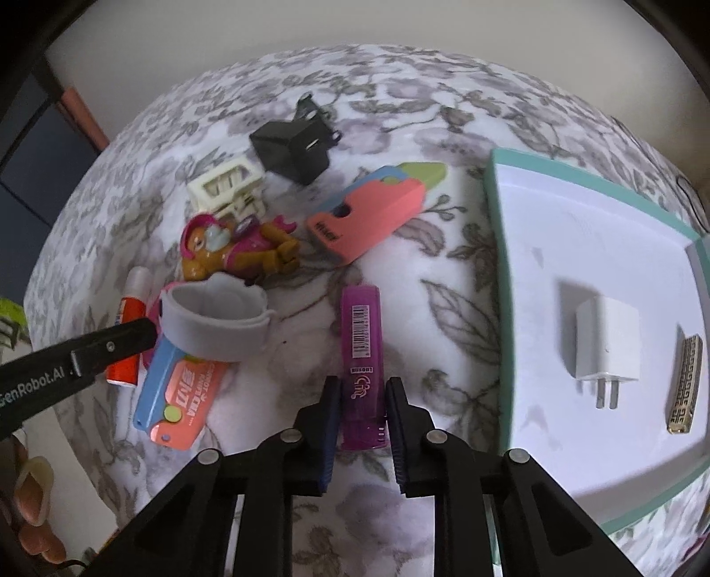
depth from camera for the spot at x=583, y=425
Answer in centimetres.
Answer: 10.4 cm
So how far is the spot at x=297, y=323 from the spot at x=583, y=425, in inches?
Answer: 6.8 in
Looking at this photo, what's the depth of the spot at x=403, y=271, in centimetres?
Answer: 14.7 cm
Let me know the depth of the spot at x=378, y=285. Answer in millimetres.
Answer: 146 mm
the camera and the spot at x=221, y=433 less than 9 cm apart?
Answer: no
